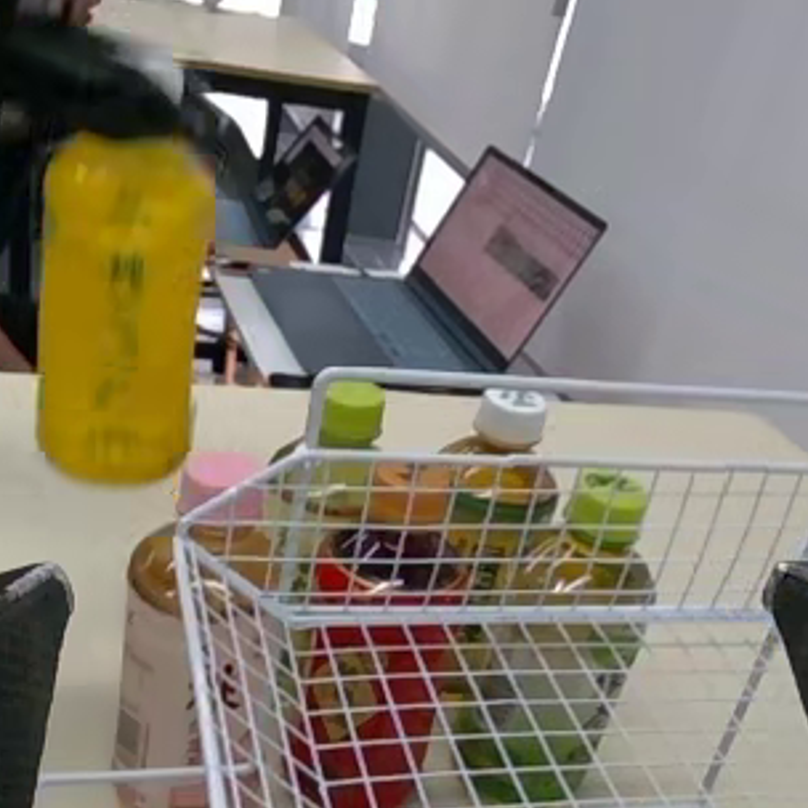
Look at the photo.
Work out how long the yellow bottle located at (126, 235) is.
Approximately 12.8 cm

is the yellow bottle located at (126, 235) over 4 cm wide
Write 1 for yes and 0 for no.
1

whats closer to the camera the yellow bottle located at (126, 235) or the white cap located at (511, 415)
The yellow bottle

